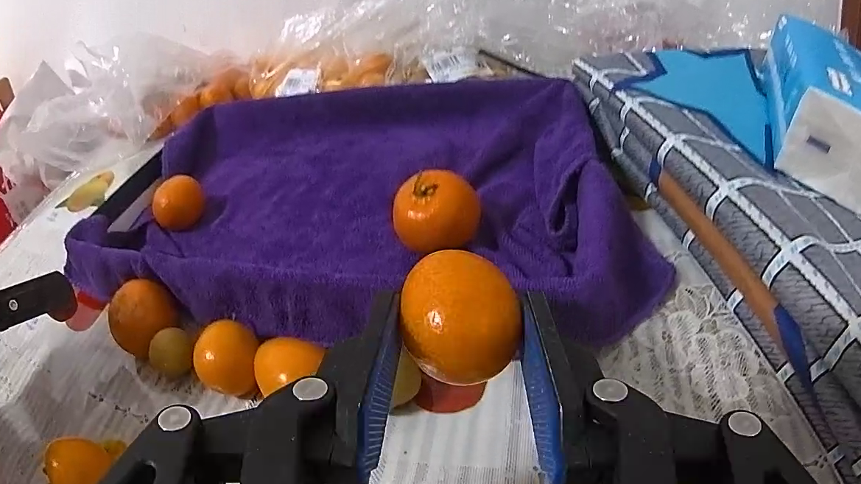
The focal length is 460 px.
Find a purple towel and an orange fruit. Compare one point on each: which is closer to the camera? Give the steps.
Purple towel: pixel (294, 244), depth ≈ 24.9 cm
Orange fruit: pixel (457, 306), depth ≈ 10.2 cm
Depths: 10.2 < 24.9
Answer: orange fruit
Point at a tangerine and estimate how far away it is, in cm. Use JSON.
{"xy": [224, 350], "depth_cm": 16.1}
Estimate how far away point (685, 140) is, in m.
0.205
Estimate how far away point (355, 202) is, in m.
0.274
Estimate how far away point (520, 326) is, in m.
0.108
